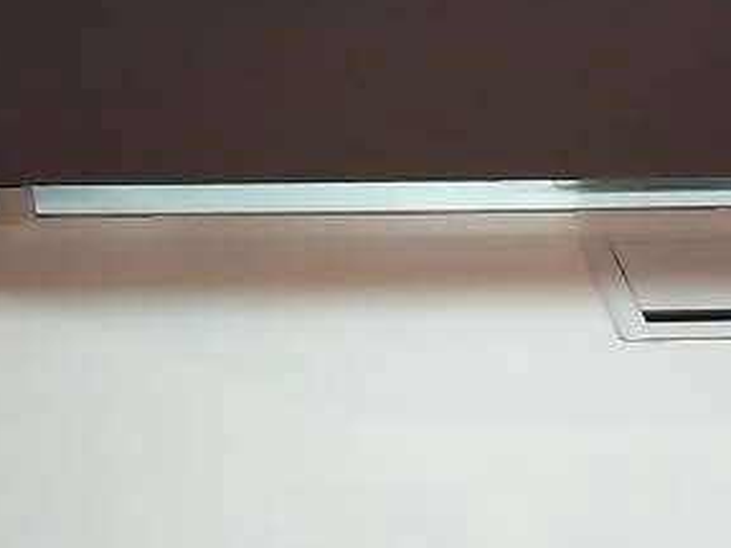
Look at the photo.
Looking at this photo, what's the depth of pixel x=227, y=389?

46.8 centimetres

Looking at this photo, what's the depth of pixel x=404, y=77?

58.7 centimetres

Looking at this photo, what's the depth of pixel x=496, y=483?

40.1 centimetres

